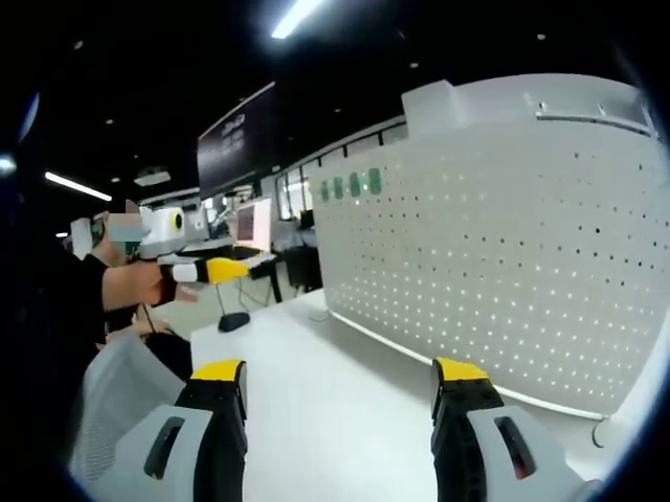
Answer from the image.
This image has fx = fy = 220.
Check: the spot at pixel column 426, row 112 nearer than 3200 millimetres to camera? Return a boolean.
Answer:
True
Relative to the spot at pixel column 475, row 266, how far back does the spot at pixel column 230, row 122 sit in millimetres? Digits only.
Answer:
463
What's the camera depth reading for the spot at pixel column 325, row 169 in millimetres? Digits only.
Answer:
452
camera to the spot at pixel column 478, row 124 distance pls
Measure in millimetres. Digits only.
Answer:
191
